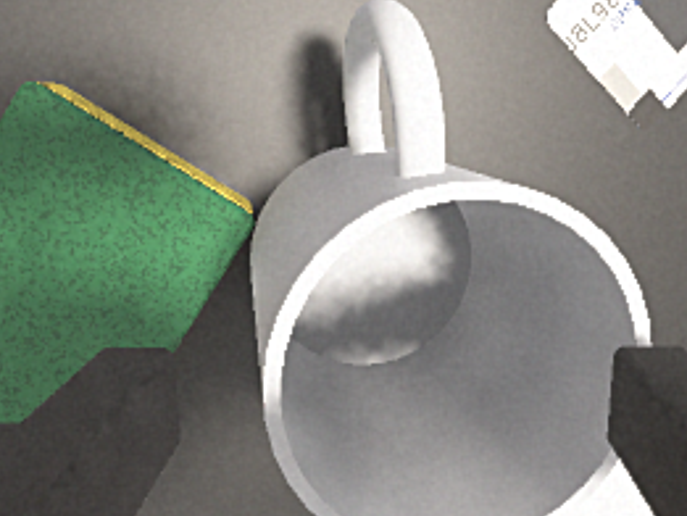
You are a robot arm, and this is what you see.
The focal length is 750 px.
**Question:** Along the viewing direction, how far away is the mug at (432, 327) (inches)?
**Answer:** 10.0 inches

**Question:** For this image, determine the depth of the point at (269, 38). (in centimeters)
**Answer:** 23.2 centimeters

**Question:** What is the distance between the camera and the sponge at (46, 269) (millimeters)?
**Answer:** 205 millimeters

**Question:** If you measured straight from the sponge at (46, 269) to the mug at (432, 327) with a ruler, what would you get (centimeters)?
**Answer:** 12.2 centimeters

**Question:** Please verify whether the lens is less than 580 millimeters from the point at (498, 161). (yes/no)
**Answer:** yes

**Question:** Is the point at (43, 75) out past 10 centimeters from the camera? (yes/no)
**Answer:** yes

